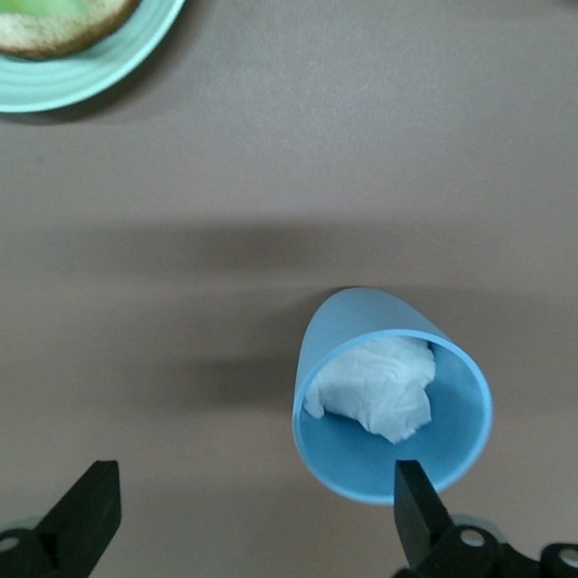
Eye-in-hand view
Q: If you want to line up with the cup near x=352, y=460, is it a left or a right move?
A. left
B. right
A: B
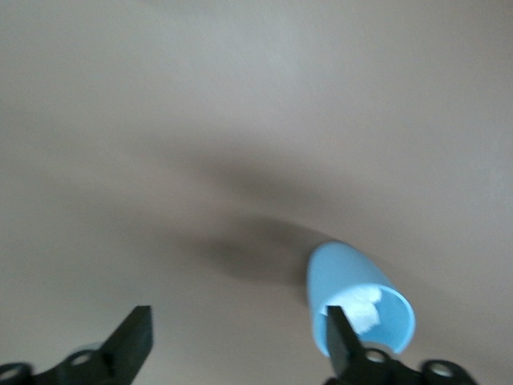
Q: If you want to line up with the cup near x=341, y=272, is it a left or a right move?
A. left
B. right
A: B
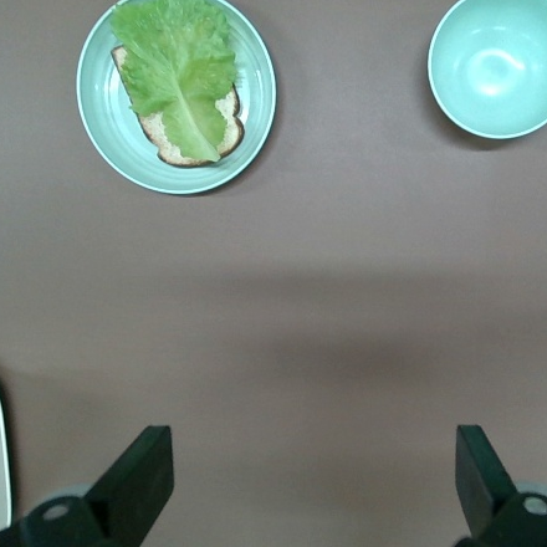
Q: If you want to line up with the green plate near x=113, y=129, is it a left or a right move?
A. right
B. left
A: B
